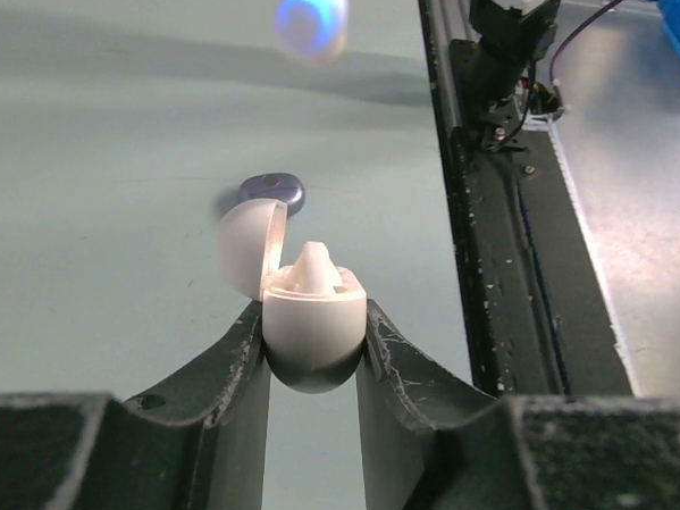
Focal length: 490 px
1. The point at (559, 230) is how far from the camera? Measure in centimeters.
Roughly 51.0 centimeters from the viewpoint.
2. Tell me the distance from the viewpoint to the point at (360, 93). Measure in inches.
The depth is 23.3 inches.
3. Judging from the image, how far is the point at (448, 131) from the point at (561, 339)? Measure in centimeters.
approx 27.2 centimeters
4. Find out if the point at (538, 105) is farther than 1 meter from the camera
No.
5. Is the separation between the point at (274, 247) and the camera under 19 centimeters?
Yes.
